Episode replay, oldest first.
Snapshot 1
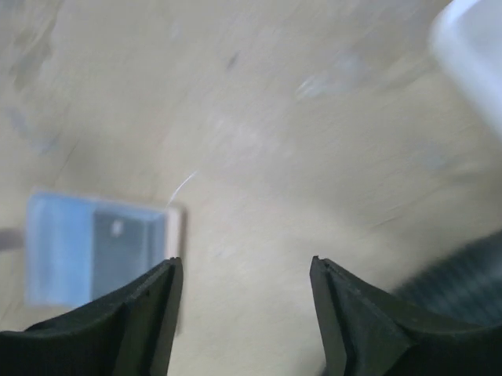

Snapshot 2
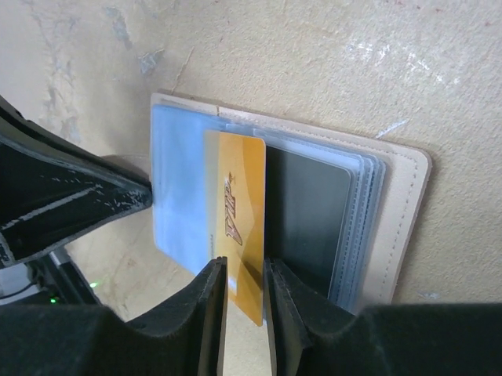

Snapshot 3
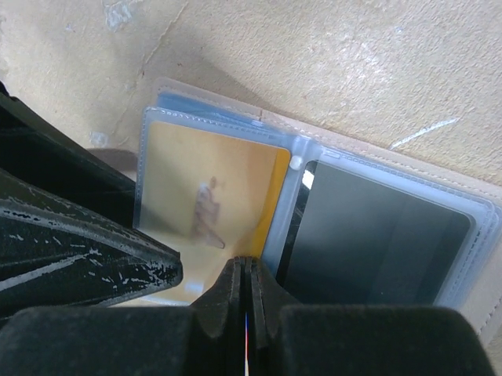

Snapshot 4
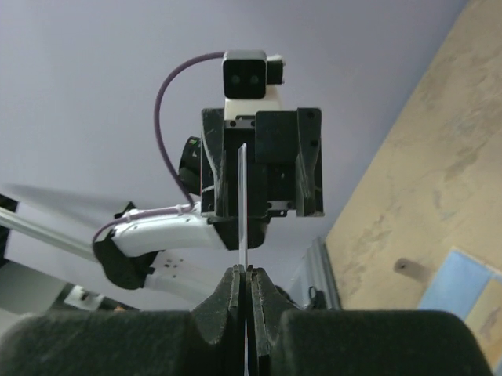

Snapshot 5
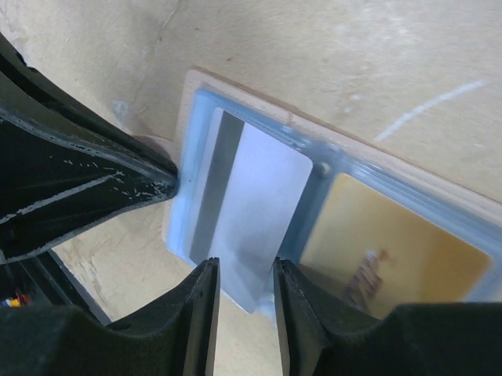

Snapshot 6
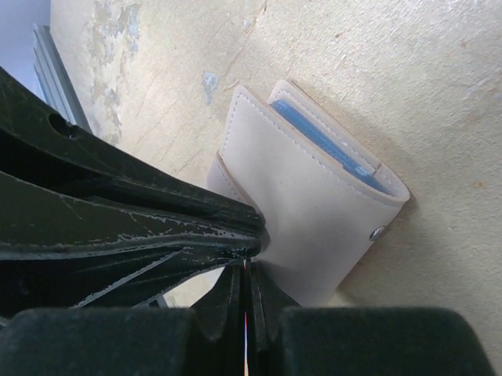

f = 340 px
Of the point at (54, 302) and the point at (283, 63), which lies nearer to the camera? the point at (54, 302)
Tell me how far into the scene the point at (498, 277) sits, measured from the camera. 3.8 in
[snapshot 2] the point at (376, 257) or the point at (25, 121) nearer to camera the point at (376, 257)
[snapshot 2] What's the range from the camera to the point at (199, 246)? 7.9 in
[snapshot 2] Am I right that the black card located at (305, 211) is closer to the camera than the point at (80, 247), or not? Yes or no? yes
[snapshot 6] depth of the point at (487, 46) 3.6 in
